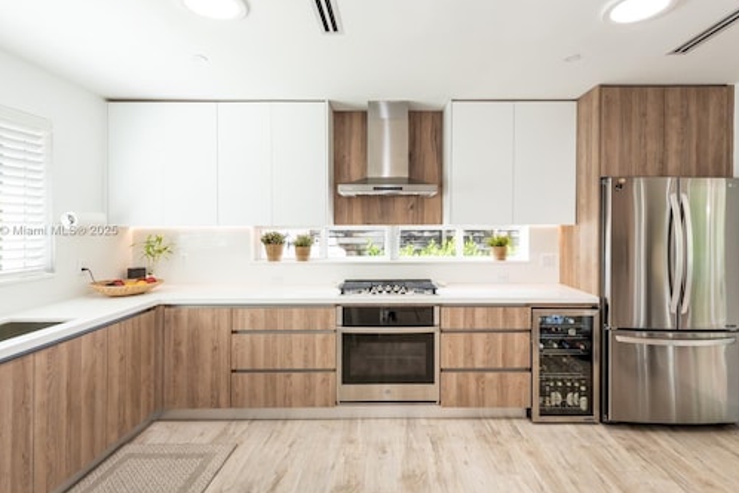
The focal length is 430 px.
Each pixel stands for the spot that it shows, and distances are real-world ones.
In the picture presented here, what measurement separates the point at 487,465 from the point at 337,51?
2.63 m

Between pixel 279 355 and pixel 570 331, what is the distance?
2151mm

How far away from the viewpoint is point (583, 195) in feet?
10.4

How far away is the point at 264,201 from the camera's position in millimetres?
3492

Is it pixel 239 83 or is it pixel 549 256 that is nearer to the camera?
pixel 239 83

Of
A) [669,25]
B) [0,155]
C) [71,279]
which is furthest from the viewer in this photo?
[71,279]

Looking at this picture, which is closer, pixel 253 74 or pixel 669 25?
pixel 669 25

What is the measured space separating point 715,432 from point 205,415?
3644 millimetres

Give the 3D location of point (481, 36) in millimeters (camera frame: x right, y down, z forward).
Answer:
(610, -1137, 2213)

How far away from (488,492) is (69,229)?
3.27 metres

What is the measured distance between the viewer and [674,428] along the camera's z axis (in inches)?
115

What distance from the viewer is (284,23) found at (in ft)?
6.99

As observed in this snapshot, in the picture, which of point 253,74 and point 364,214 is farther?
point 364,214

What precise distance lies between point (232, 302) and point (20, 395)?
1.28 metres

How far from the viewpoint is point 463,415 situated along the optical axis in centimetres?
319

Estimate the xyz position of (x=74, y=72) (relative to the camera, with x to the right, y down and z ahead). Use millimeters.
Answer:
(-1948, -1169, 2955)

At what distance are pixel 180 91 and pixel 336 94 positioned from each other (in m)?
1.16

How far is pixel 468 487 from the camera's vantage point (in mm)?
2375

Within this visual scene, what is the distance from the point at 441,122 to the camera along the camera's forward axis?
366 cm

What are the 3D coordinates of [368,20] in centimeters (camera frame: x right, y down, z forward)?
(0, -112, 207)

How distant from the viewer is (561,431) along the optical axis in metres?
2.95

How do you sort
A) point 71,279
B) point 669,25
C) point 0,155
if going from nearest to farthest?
point 669,25
point 0,155
point 71,279

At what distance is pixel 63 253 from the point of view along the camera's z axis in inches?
125
